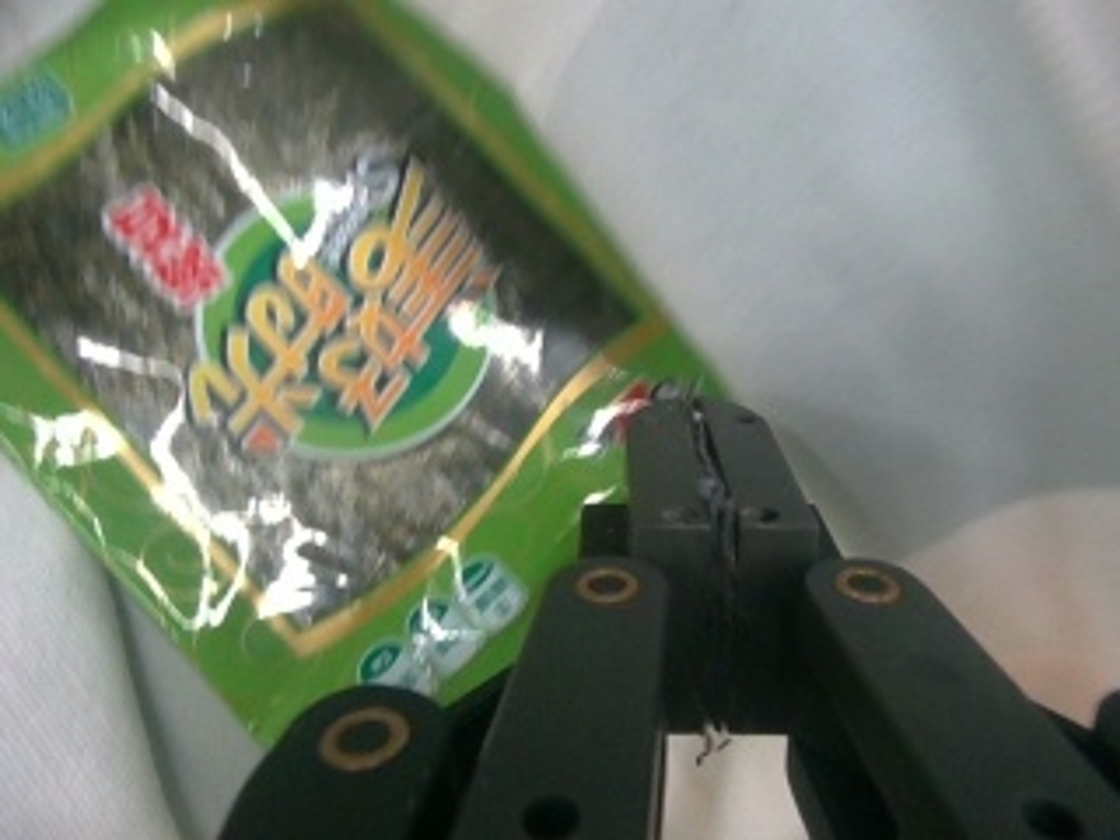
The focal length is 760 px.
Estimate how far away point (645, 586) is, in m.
0.07
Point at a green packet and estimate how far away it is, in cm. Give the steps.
Position in the image: (274, 306)
Opposite edges: (72, 517), (516, 111)
Span in the image = √((516 - 72)² + (517 - 111)²) = 602 px
Real span ≈ 10.3 cm
Depth = focal length · real span / span in the image = 760 · 10.3 / 602 = 13.0 cm
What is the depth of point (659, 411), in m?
0.13
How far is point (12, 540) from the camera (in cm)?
11.4
